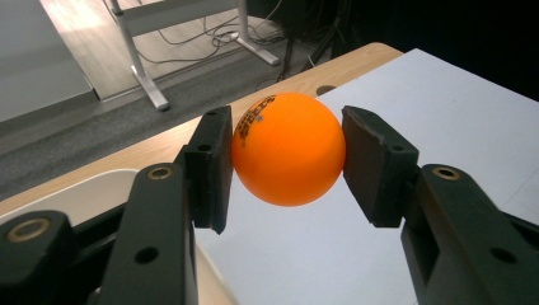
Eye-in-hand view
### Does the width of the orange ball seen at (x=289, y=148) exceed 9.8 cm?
No

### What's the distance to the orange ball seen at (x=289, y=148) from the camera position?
9.9 cm

